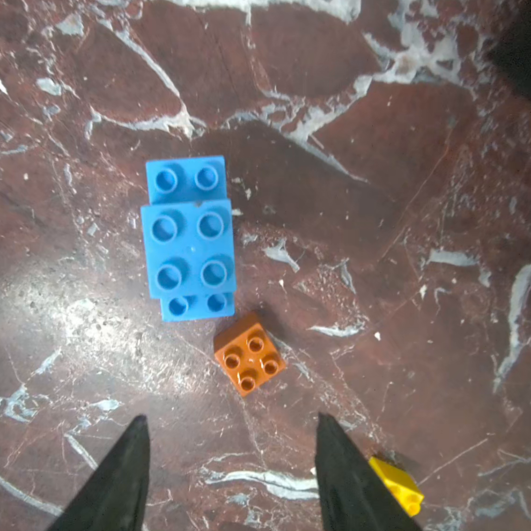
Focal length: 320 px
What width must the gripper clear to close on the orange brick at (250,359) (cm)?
3.1
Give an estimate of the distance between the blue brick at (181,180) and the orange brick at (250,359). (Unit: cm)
10.8
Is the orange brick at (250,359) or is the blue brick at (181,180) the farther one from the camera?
orange brick
